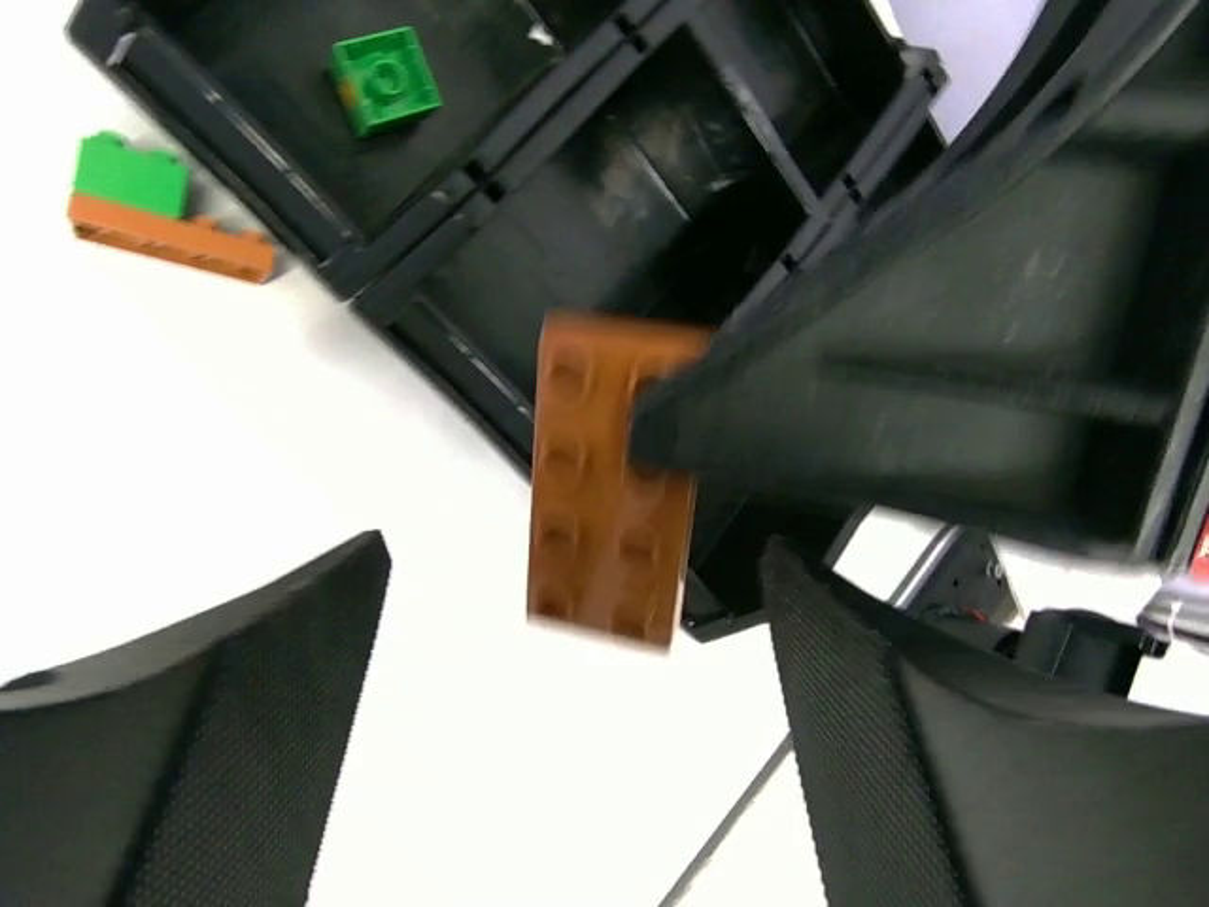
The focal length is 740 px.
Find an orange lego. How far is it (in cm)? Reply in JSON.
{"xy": [611, 520], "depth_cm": 13.1}
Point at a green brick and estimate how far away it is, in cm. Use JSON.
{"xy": [380, 70], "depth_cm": 29.5}
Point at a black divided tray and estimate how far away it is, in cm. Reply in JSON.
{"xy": [648, 159], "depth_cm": 38.0}
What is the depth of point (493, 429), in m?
0.317
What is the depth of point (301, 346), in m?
0.305
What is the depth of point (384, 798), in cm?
33.3
